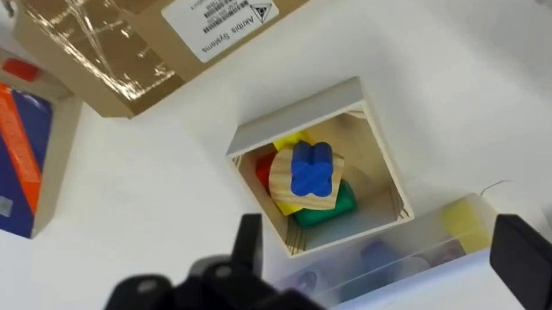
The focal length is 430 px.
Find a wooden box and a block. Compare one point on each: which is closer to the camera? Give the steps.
Wooden box: at (330, 114), depth ≈ 35.3 cm
Block: at (309, 218), depth ≈ 44.8 cm
Comparison: 35.3 < 44.8
Answer: wooden box
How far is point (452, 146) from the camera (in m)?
0.429
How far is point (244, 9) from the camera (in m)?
0.324
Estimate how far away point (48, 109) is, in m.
0.345
